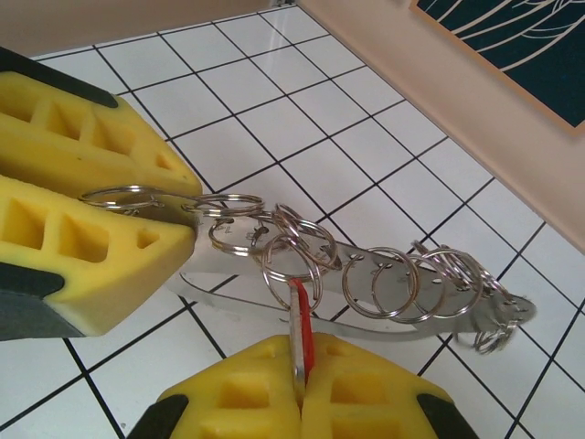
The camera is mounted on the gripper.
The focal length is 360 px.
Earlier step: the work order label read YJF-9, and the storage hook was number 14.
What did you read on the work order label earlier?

YJF-9

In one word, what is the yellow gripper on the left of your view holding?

Strip

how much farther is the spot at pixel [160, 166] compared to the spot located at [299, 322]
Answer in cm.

3.3cm

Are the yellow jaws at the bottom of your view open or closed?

Closed on a thin item

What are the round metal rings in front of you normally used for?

They are normally used to hold keys together.

